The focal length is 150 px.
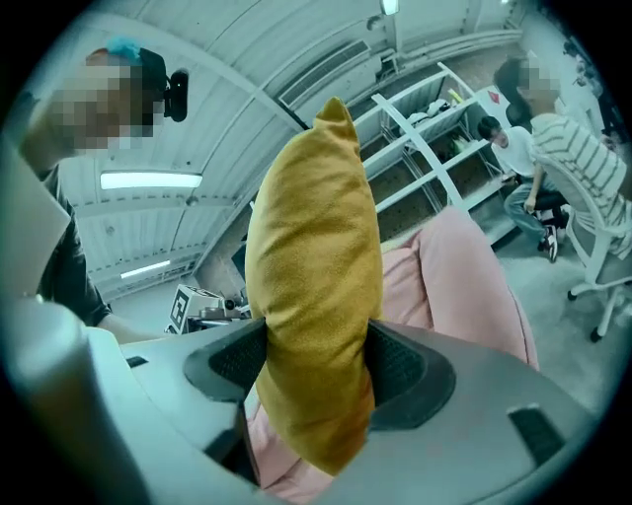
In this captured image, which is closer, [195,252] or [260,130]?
[260,130]

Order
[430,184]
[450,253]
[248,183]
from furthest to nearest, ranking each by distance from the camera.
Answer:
[248,183], [430,184], [450,253]

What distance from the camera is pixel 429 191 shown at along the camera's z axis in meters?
1.510

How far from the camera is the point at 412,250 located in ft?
1.048

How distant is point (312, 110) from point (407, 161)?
4.559 feet

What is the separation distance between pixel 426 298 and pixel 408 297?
0.042 meters

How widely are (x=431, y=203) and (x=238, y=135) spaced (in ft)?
8.871

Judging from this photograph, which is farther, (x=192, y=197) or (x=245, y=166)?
(x=245, y=166)

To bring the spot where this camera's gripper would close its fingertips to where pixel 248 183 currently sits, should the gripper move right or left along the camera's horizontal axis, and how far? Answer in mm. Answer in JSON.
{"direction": "left", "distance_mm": 1380}

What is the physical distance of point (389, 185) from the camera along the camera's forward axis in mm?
1745

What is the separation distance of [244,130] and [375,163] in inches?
70.13

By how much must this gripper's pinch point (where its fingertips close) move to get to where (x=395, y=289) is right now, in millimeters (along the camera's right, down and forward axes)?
(190, 39, 213)

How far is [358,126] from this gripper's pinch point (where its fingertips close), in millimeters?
1812

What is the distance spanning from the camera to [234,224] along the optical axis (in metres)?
3.025

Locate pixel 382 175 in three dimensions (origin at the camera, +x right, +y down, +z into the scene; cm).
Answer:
(86.2, -98.3, 174.6)

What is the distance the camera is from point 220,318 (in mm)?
203

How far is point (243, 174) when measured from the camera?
94.99 inches

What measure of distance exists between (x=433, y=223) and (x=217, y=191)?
318.3 cm

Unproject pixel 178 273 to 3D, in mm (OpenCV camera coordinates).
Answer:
(-4455, 767, 3755)

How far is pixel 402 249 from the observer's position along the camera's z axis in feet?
1.111

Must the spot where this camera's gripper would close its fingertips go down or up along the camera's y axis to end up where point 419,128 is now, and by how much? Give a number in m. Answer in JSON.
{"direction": "up", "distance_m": 1.179}

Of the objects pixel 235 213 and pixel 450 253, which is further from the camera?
pixel 235 213

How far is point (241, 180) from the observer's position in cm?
254.8

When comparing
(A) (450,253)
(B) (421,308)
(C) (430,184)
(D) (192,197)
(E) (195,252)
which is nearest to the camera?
(A) (450,253)

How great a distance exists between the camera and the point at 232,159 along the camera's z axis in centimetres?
195.3

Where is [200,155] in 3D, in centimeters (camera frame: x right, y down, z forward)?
(-157.1, -128.7, 152.0)

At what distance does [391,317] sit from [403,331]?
0.312 metres
